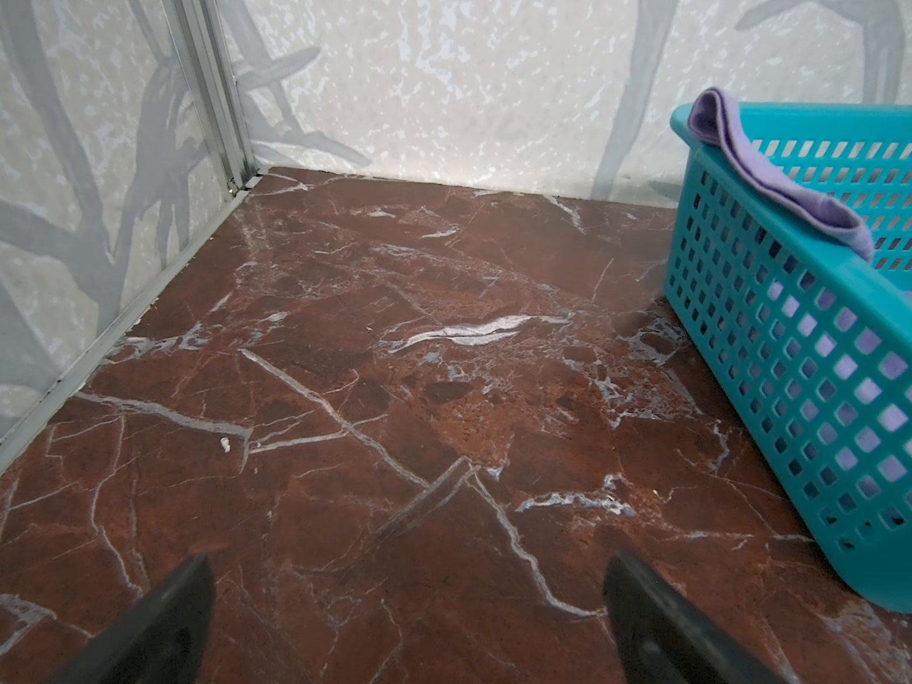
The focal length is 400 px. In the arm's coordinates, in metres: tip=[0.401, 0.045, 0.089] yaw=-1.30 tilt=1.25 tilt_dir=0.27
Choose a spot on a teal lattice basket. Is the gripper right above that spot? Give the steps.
Teal lattice basket: pixel (846, 378)
Spot straight below the gripper: (406, 653)
Offset right in the image ~ 0.170 m
Offset up in the image ~ 0.070 m
Image right, in the arm's axes = (cos(yaw), sin(yaw)) = (cos(-1.30), sin(-1.30)) = (0.267, -0.964)
Image up, in the arm's axes = (-sin(yaw), cos(yaw)) = (0.964, 0.267)
Move = offset right * image right + offset up * image up = 0.170 * (0.267, -0.964) + 0.070 * (0.964, 0.267) = (0.113, -0.145) m
New position = tip + move = (0.401, 0.045) + (0.113, -0.145) = (0.514, -0.100) m
Length of the move = sqrt(0.113**2 + (-0.145)**2) = 0.184 m
Lined up (within 0.02 m)? 0.184 >= 0.02, so no
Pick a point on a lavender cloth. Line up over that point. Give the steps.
Lavender cloth: pixel (714, 119)
Spot straight below the gripper: (406, 653)
Offset right in the image ~ 0.146 m
Offset up in the image ~ 0.175 m
Image right, in the arm's axes = (cos(yaw), sin(yaw)) = (cos(-1.30), sin(-1.30)) = (0.267, -0.964)
Image up, in the arm's axes = (-sin(yaw), cos(yaw)) = (0.964, 0.267)
Move = offset right * image right + offset up * image up = 0.146 * (0.267, -0.964) + 0.175 * (0.964, 0.267) = (0.208, -0.094) m
New position = tip + move = (0.401, 0.045) + (0.208, -0.094) = (0.609, -0.049) m
Length of the move = sqrt(0.208**2 + (-0.094)**2) = 0.228 m
Lined up before moving (within 0.02 m)? 0.228 >= 0.02, so no
